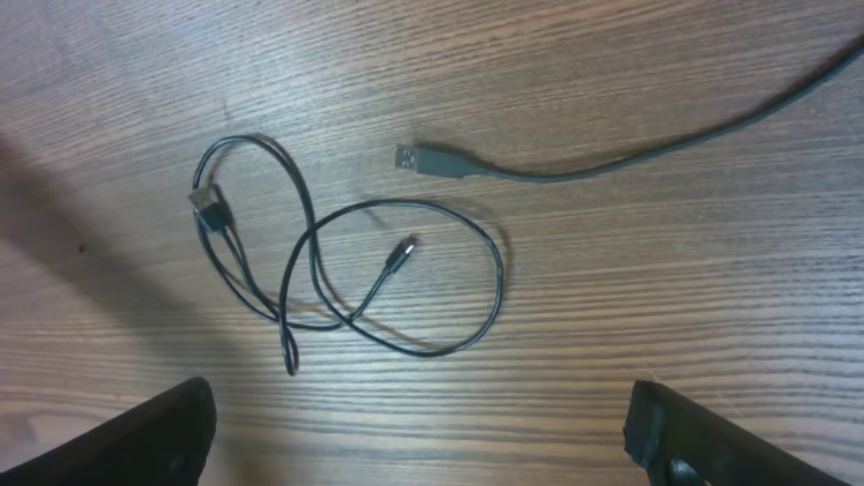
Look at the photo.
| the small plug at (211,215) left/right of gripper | left |
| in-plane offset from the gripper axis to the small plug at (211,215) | 14.1 cm left, 3.0 cm down |
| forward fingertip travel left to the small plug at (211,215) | 19.0 cm |
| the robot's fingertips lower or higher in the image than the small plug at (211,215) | lower |
